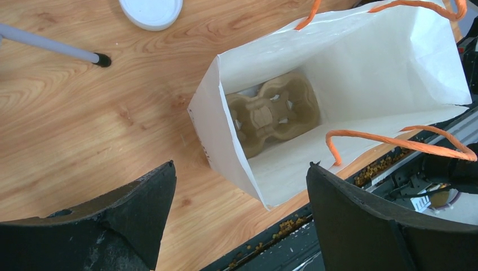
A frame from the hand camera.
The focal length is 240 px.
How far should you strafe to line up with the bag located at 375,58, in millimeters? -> 151mm to the right
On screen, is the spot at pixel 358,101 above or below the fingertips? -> above
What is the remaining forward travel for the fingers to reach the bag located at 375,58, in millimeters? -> 163mm
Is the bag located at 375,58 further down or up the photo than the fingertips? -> up
